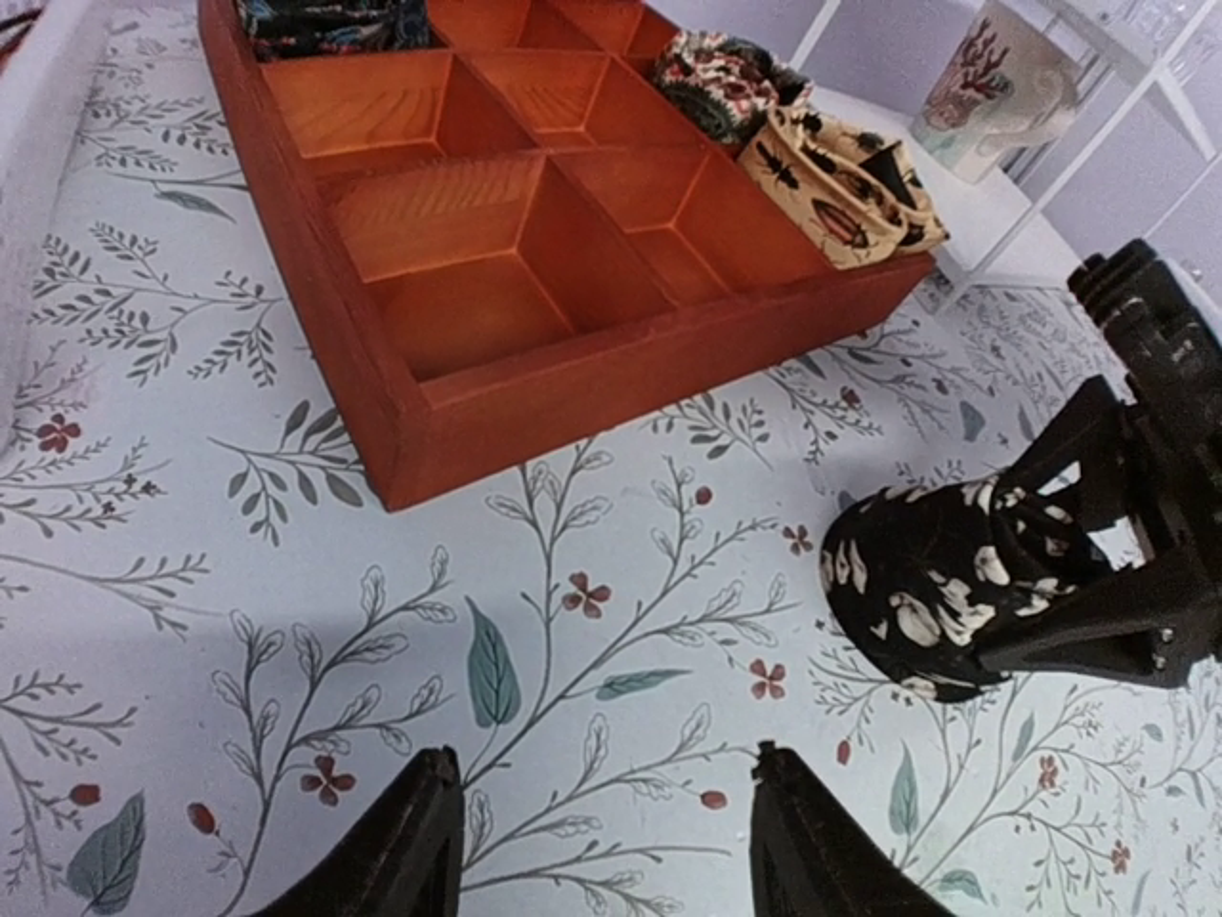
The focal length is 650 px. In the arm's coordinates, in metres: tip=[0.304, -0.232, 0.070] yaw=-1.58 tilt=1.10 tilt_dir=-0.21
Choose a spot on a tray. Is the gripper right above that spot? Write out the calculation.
Tray: pixel (631, 383)
Spot straight below the gripper: (513, 803)
Offset right in the picture ≈ 0.022 m
Offset up in the picture ≈ 0.117 m
Picture right, in the arm's axes = (cos(yaw), sin(yaw)) = (cos(-1.58), sin(-1.58)) = (-0.009, -1.000)
Picture up, in the arm's axes = (-sin(yaw), cos(yaw)) = (1.000, -0.009)
Move = offset right × picture right + offset up × picture up = 0.022 × (-0.009, -1.000) + 0.117 × (1.000, -0.009) = (0.117, -0.023) m
Goal = tip + move = (0.304, -0.232) + (0.117, -0.023) = (0.421, -0.255) m
Distance to move = √(0.117² + (-0.023)²) = 0.119 m
Lined up (within 0.02 m)? 0.119 ≥ 0.02, so no
